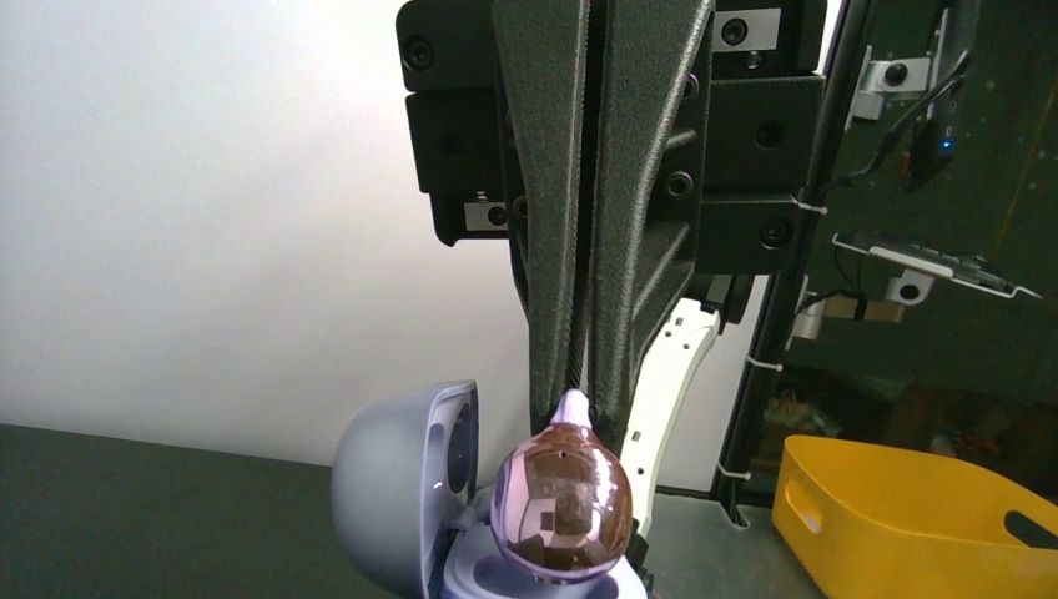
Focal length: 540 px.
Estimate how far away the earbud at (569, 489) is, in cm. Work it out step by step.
Actual size ≈ 1.9 cm
Opposite edges: (493, 528), (621, 464)
Apparent size = √((621 − 493)² + (528 − 464)²) = 143 px
Depth = focal length × actual size / apparent size = 540 × 1.9 / 143 = 7.2 cm
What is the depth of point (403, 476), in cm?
6.9
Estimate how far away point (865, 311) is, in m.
0.73
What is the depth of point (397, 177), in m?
0.63
